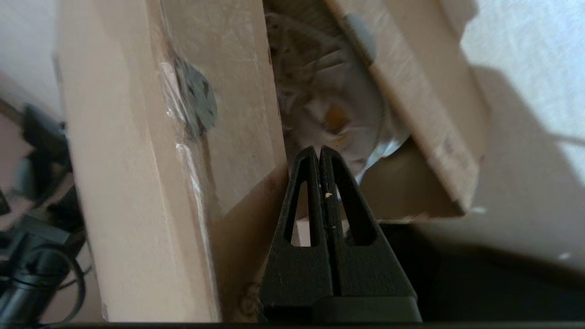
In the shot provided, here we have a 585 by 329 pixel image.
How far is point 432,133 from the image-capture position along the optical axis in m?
0.19

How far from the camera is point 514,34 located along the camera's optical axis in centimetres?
22.7

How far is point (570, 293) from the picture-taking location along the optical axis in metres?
0.34

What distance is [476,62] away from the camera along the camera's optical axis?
0.836 ft

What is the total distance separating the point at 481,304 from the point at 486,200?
12.3cm

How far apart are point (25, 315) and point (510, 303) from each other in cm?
57.6

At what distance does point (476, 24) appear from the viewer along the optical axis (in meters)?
0.23

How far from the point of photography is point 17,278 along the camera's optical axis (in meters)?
0.34

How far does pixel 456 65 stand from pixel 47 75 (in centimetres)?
94.4

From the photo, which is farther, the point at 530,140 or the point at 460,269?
the point at 460,269

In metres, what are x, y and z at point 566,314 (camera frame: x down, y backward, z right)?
(0.162, -0.317, 0.297)

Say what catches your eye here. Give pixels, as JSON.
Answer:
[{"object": "white shoe", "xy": [319, 105]}]

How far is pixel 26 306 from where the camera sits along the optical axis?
347 millimetres

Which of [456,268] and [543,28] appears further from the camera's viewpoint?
[456,268]

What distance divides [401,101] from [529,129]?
0.601ft

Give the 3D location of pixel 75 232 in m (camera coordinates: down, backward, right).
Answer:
(0.081, -0.351, -0.264)

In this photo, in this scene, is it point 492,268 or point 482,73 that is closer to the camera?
point 482,73

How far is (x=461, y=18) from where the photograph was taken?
0.775 ft
